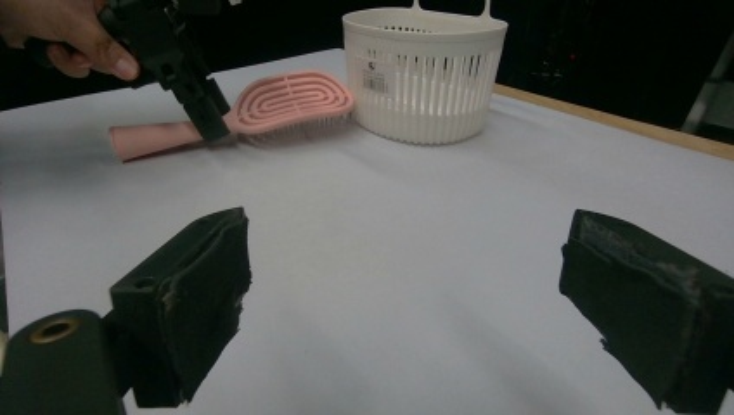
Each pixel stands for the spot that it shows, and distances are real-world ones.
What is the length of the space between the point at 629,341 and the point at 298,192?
24.6cm

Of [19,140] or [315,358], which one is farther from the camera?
[19,140]

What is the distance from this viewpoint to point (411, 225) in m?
0.26

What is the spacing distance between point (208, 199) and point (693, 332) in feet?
0.94

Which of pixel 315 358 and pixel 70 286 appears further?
pixel 70 286

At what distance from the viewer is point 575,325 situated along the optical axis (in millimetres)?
190

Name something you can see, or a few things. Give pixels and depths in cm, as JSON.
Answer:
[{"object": "hairbrush", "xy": [289, 102], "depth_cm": 36.1}, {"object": "basket", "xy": [424, 78], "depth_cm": 31.8}]

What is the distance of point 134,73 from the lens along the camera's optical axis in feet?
0.97

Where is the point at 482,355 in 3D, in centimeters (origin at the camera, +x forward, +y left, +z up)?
(17.7, -5.5, -7.0)

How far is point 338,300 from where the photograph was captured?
0.676ft

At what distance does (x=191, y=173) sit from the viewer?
0.32 m

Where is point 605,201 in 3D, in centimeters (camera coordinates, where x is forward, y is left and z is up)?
(28.2, -18.0, 0.4)

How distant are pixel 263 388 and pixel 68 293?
0.445 feet

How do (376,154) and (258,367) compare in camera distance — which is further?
(376,154)

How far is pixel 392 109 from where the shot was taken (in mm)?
347

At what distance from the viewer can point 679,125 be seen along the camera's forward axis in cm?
145.0

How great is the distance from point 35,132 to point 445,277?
1.485ft

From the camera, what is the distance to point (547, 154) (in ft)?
1.13
